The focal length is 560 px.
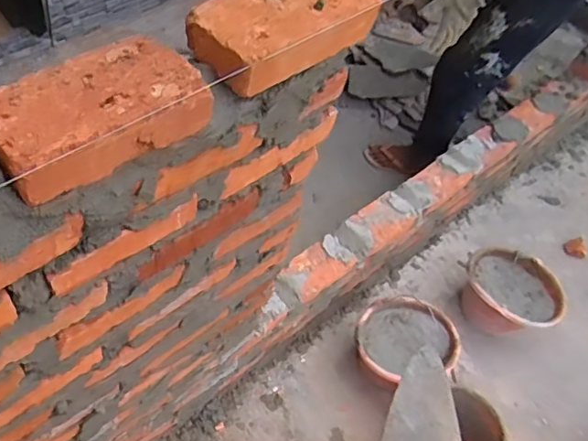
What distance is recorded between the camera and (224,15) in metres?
0.56

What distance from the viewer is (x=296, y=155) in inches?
28.89

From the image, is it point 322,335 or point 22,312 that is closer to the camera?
point 22,312

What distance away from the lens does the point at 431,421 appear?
0.60 meters

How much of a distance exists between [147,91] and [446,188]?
1.28 metres

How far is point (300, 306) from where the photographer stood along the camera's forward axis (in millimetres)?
1328

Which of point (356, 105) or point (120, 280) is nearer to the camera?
point (120, 280)

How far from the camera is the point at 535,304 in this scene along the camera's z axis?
164.1 centimetres

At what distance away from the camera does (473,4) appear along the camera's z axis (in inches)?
60.62

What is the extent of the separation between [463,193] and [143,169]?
1.37 m

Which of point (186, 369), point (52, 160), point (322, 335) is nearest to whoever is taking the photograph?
point (52, 160)

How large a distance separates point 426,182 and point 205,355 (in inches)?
34.00

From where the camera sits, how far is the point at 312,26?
576 mm

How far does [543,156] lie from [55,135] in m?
2.09

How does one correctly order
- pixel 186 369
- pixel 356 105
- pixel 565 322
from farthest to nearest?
pixel 356 105 > pixel 565 322 > pixel 186 369

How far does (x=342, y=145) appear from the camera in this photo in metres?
2.11

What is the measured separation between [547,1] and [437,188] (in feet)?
1.61

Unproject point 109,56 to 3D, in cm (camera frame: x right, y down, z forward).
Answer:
(-17.1, -15.2, 50.4)

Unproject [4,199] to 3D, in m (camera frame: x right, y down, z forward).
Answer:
(-0.236, -0.018, 0.425)

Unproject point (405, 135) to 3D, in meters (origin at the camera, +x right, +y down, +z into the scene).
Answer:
(0.365, -0.287, 2.072)

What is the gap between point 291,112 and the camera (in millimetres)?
654

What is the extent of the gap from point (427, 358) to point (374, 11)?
368 mm
